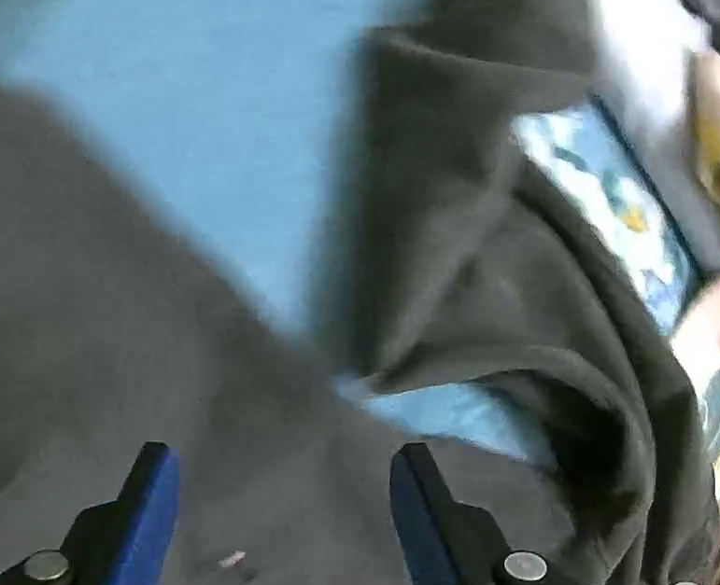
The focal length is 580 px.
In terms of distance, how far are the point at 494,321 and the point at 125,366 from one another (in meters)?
0.192

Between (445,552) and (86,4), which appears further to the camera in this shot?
(86,4)

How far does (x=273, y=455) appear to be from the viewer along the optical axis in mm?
255

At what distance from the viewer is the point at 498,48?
25.4 centimetres

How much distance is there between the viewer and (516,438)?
0.339m

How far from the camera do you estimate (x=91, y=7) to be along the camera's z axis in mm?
201

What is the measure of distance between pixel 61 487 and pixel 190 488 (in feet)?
0.189

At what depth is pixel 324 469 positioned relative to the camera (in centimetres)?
26.8

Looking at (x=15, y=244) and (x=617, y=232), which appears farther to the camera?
(x=617, y=232)

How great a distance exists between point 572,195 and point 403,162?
0.149 m

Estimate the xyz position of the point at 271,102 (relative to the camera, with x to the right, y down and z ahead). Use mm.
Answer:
(-38, -86, 247)

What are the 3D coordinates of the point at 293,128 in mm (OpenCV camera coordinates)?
(-29, -75, 254)

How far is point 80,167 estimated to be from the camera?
0.205 metres

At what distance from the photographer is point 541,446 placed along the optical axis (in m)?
0.350

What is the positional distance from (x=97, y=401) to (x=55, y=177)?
92 millimetres

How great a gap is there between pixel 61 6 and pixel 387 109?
0.526 feet

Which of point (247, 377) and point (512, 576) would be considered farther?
point (247, 377)

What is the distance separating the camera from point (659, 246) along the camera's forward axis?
41.6 cm

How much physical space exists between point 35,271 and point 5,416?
0.060 metres

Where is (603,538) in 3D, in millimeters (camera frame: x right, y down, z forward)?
(172, 165, 343)

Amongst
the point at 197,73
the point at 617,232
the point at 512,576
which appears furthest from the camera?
the point at 617,232

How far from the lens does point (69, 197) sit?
0.203m

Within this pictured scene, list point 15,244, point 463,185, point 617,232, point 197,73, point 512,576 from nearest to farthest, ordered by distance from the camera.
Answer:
point 512,576, point 15,244, point 197,73, point 463,185, point 617,232
